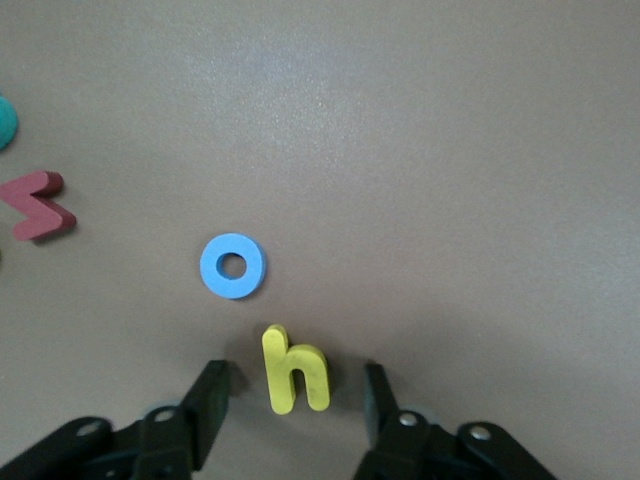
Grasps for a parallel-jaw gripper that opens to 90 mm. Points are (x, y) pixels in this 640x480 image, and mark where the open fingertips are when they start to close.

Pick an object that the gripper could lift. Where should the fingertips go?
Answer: [[174, 254], [300, 277]]

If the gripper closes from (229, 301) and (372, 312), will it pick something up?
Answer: No

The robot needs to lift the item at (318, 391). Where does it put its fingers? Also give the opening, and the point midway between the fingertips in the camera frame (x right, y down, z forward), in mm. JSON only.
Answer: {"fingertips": [[241, 366], [355, 361]], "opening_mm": 46, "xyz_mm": [-10, 49, 154]}

